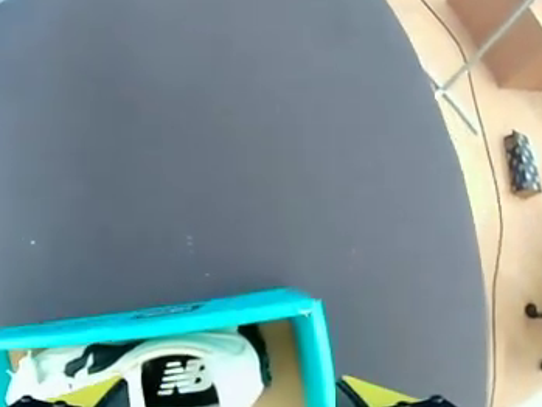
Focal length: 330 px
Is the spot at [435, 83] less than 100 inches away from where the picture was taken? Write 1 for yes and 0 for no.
1
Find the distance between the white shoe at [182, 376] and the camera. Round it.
about 10 inches
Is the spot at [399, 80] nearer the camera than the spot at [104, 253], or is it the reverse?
the spot at [104, 253]
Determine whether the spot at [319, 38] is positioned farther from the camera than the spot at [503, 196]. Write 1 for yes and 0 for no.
0
